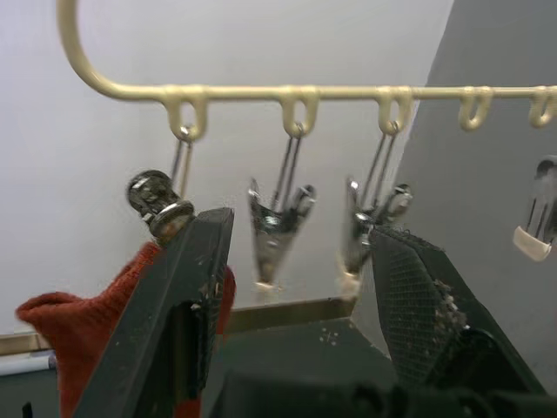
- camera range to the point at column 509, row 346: 62 mm
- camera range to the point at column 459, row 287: 71 mm
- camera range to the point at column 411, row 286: 79 mm
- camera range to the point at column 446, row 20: 823 mm
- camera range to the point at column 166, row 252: 75 mm
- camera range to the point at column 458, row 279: 73 mm
